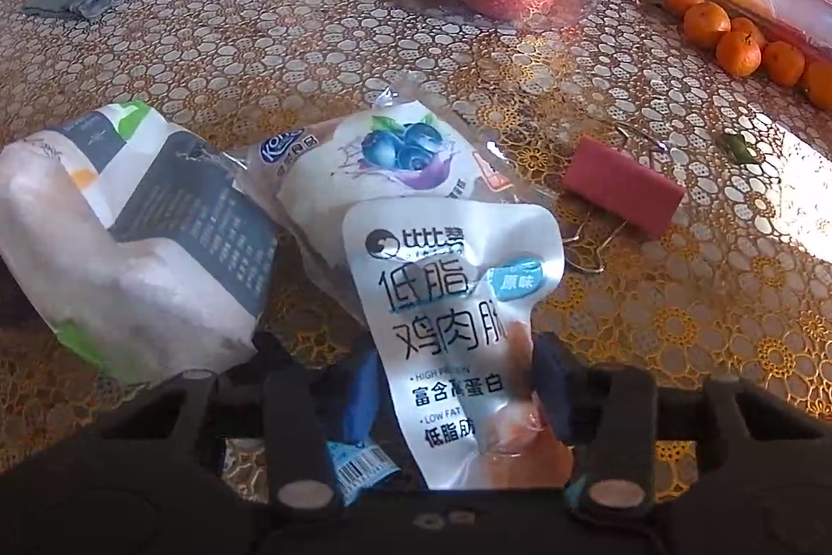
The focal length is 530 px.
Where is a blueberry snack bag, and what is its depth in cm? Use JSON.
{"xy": [390, 168], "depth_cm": 16.3}
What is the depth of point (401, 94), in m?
0.259
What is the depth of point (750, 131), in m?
0.287
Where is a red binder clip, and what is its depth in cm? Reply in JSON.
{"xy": [624, 186], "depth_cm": 21.1}
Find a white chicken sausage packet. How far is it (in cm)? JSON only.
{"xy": [454, 303], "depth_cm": 12.7}
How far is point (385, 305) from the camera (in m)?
0.125
